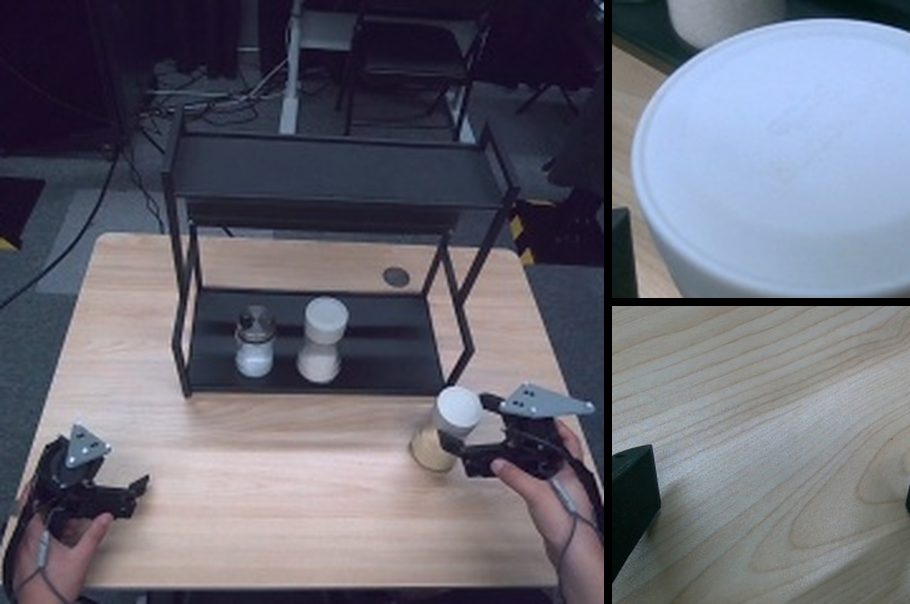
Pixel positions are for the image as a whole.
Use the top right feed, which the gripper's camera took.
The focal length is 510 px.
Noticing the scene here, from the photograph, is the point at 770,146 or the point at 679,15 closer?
the point at 770,146

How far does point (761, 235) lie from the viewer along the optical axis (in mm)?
60

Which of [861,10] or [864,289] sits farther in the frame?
[861,10]

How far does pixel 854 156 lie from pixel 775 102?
0.015 m

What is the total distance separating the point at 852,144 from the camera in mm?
68

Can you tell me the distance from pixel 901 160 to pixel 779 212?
0.69 inches

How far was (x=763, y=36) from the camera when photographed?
8.6cm

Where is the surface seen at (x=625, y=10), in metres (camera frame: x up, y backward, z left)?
(0.080, -0.313, 0.078)

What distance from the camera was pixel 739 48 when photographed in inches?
3.32

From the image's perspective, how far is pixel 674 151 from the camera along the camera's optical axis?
7.0 centimetres

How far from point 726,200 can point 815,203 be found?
0.011 metres

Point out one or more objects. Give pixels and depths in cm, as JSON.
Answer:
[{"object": "jar", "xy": [826, 230], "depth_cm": 5.9}]

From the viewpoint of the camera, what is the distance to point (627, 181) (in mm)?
236

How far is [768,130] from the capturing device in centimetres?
7.1

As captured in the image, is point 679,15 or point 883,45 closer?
point 883,45

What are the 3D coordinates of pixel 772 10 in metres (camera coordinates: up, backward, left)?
(0.066, -0.254, -0.006)

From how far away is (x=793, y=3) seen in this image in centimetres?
30.9
